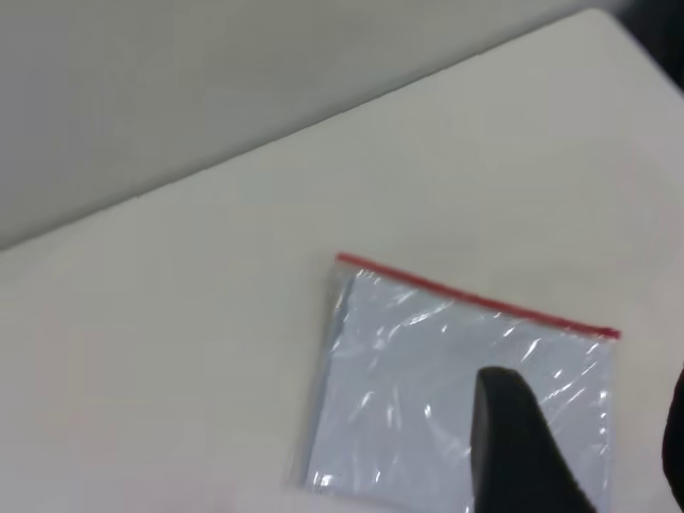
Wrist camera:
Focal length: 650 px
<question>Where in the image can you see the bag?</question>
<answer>(417, 374)</answer>
